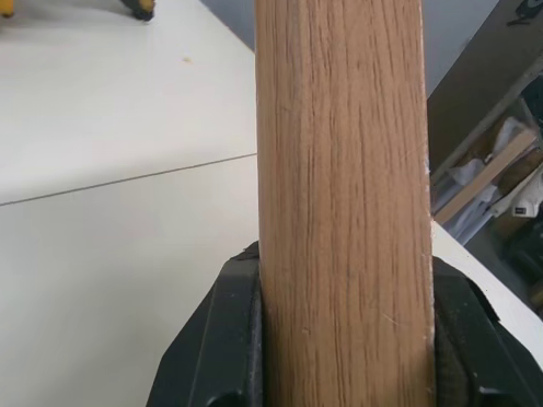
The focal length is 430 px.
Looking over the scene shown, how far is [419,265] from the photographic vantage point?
0.224ft

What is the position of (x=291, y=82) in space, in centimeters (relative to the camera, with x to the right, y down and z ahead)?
(0.4, -2.1, 7.5)

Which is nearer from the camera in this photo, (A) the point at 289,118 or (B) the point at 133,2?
(A) the point at 289,118

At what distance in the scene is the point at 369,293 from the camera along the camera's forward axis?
0.220 ft

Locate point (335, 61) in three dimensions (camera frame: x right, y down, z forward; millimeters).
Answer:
(11, -24, 74)

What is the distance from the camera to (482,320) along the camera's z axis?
66mm

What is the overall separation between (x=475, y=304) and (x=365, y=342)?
0.02 metres

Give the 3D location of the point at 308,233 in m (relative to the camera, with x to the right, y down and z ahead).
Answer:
(0.006, 0.005, 0.070)

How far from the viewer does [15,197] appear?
0.25 m

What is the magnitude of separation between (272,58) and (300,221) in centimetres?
3.0

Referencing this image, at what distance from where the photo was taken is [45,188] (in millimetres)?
262

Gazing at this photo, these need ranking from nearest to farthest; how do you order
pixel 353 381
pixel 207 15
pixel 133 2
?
pixel 353 381 < pixel 133 2 < pixel 207 15

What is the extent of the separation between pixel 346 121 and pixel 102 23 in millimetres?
471

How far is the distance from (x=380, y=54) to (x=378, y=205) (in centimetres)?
2.7

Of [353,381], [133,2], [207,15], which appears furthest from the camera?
[207,15]

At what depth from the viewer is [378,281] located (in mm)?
67

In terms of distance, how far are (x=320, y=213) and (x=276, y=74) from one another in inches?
1.04

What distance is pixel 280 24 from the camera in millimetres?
77

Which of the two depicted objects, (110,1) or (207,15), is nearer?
(110,1)

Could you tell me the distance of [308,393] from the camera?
6.6 cm

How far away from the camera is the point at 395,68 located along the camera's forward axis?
0.07 meters

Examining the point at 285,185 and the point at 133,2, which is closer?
the point at 285,185
